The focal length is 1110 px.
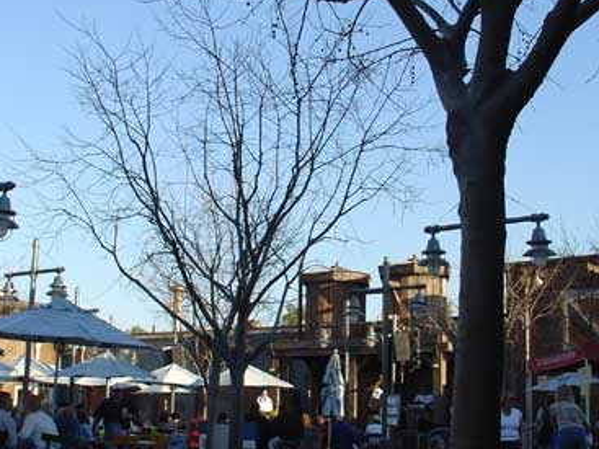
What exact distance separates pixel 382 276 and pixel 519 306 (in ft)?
32.2

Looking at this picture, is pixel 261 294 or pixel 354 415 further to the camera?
pixel 354 415

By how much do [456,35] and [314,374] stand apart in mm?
36930

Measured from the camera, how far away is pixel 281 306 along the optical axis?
38.3 ft

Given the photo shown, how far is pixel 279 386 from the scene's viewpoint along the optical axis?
28.3 meters

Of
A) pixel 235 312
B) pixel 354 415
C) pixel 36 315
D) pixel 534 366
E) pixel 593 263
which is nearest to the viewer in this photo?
pixel 235 312

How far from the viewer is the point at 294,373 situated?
4339cm

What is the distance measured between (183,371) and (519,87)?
24059mm

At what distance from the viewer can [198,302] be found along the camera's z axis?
10501 mm

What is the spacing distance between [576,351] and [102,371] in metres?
9.61

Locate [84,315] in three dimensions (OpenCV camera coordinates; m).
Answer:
(-3.54, 1.50, 18.19)

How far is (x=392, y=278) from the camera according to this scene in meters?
41.9

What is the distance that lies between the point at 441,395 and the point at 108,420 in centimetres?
1939

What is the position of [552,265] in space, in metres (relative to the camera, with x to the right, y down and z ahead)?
(7.88, 1.27, 34.61)

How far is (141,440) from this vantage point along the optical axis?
1711 centimetres

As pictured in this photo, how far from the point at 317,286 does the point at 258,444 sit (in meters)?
17.1

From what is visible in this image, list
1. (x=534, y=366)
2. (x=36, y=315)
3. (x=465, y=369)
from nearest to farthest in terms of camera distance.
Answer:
(x=465, y=369) → (x=36, y=315) → (x=534, y=366)

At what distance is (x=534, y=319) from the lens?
114ft

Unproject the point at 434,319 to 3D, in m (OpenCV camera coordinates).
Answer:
(4.53, 3.17, 37.15)

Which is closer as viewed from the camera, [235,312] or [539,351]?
[235,312]

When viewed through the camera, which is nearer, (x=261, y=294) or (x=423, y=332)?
(x=261, y=294)

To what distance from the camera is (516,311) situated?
1327 inches

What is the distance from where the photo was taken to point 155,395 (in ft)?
155
